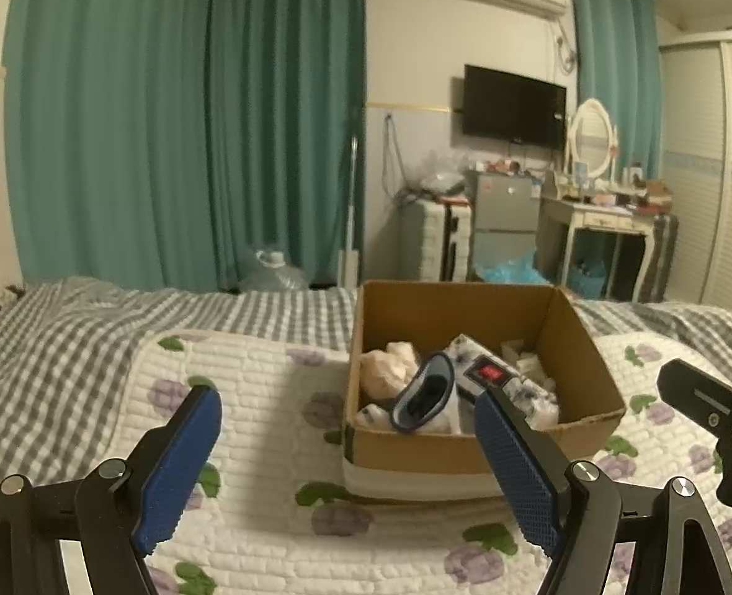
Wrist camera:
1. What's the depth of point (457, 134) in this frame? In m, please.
Maybe 1.982 metres.
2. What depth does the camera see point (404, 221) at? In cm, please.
Estimated at 203.1 centimetres.
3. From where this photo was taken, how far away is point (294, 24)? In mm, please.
Depth: 1707 millimetres.
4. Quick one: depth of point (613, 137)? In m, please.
1.968 metres from the camera.
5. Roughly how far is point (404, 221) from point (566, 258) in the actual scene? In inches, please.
About 36.6 inches apart.
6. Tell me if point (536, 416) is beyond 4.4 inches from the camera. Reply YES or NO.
YES
